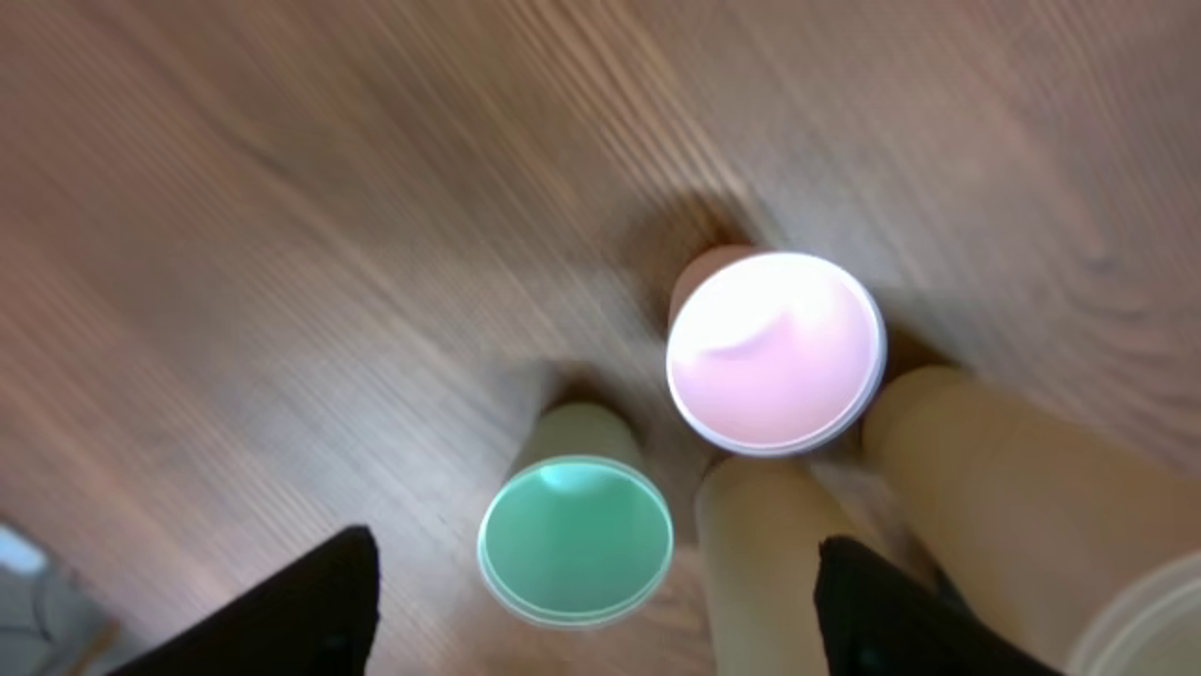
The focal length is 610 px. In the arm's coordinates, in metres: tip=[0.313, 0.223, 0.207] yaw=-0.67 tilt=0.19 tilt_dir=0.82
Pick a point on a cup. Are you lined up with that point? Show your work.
Cup: pixel (777, 325)
Spot straight below the gripper: (594, 294)
Error right in the picture ≈ 0.071 m
Error up in the picture ≈ 0.000 m
Picture right, in the arm's axes = (cos(yaw), sin(yaw)) = (cos(-0.67), sin(-0.67)) = (0.784, -0.621)
Picture up, in the arm's axes = (-sin(yaw), cos(yaw)) = (0.621, 0.784)
Move = error right × picture right + error up × picture up = 0.071 × (0.784, -0.621) + 0.000 × (0.621, 0.784) = (0.056, -0.044) m
Goal = tip + move = (0.313, 0.223) + (0.056, -0.044) = (0.369, 0.179) m
Distance to move = √(0.056² + (-0.044)²) = 0.071 m
Lined up (within 0.02 m)? 0.071 ≥ 0.02, so no
